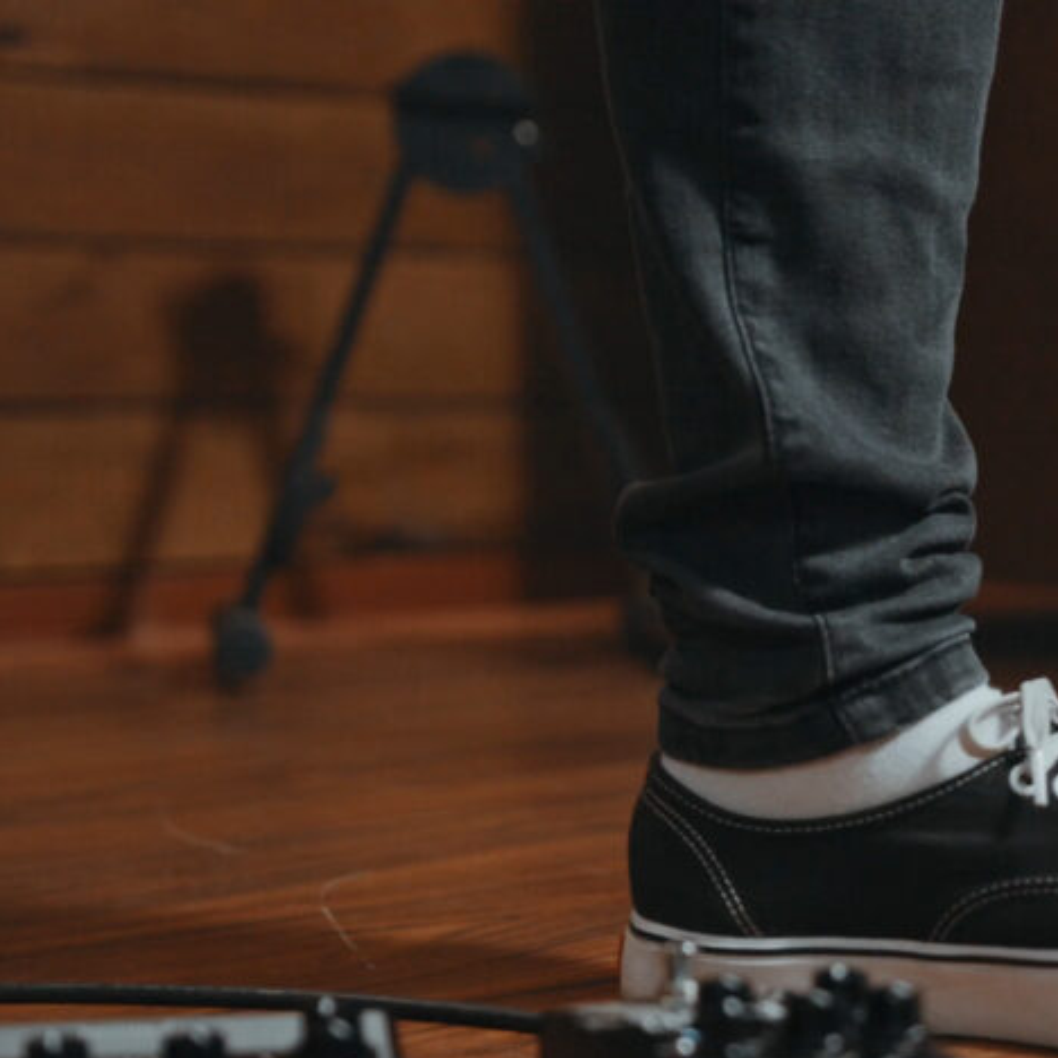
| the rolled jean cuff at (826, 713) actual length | 10.0 centimeters. |
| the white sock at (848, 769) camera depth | 103.7 centimeters. |
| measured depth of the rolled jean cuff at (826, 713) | 103.2 centimeters. |
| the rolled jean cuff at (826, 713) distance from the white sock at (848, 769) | 1.9 centimeters. |
